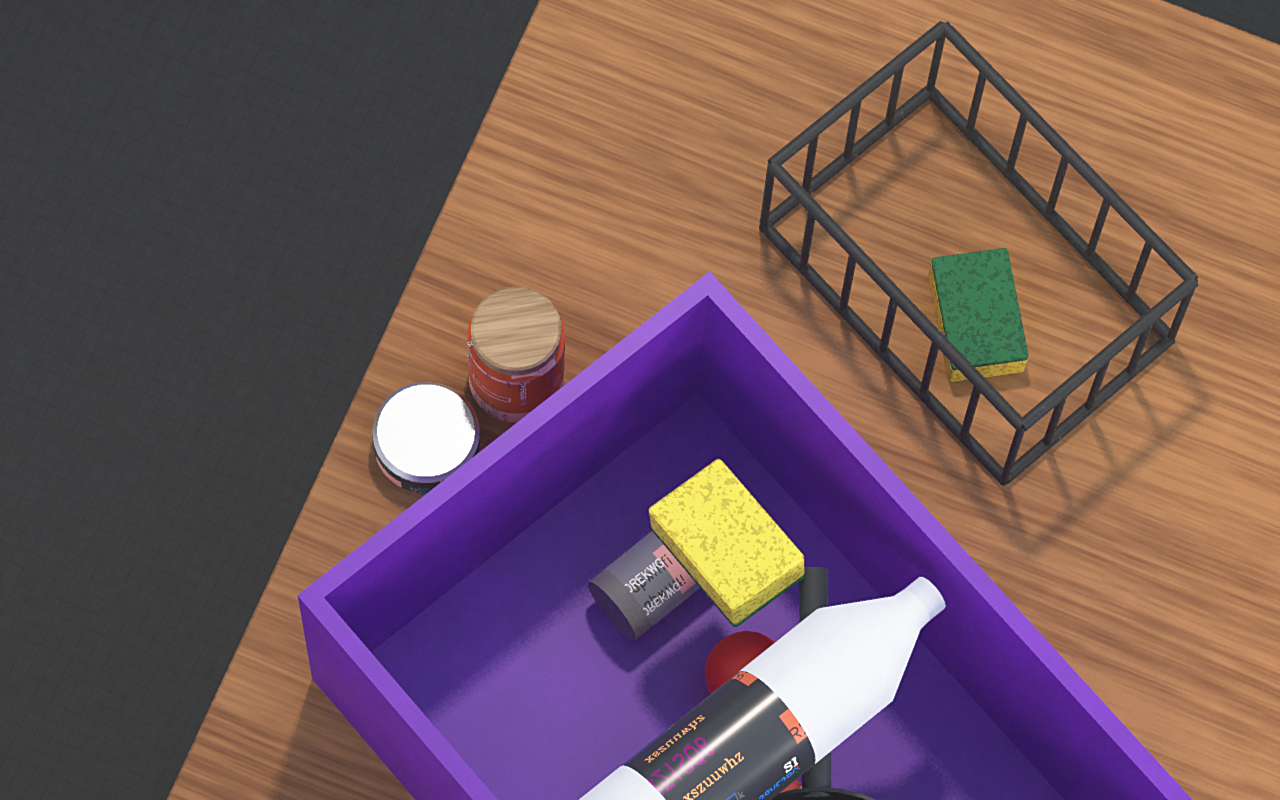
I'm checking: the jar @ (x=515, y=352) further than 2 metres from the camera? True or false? True
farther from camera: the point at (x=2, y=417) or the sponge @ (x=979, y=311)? point at (x=2, y=417)
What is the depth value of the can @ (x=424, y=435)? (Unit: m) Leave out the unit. 3.3
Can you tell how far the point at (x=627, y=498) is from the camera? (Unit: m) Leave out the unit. 3.4
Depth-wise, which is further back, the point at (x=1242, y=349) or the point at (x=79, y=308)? point at (x=79, y=308)
